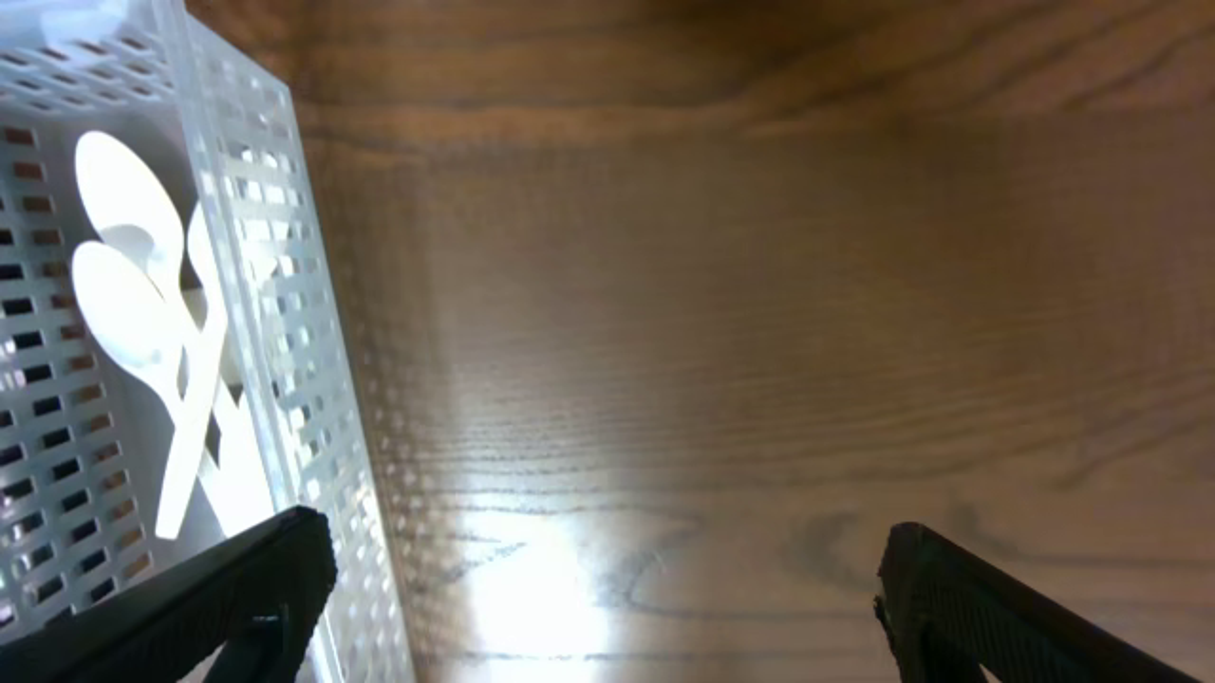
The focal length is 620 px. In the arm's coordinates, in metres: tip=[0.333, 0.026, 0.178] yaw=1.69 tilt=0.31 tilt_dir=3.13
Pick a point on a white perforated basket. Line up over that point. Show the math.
White perforated basket: at (116, 67)
Going straight down, the gripper lands at: (585, 365)
Offset right in the picture ≈ -0.169 m
Offset up in the picture ≈ 0.116 m
Picture right, in the arm's axes = (cos(yaw), sin(yaw)) = (cos(1.69), sin(1.69)) = (-0.119, 0.993)
Picture up, in the arm's axes = (-sin(yaw), cos(yaw)) = (-0.993, -0.119)
Move = offset right × picture right + offset up × picture up = -0.169 × (-0.119, 0.993) + 0.116 × (-0.993, -0.119) = (-0.095, -0.182) m
Target = tip + move = (0.333, 0.026) + (-0.095, -0.182) = (0.238, -0.156) m
Length of the move = √((-0.095)² + (-0.182)²) = 0.205 m
Lined up already (within 0.02 m)? 0.205 ≥ 0.02, so no
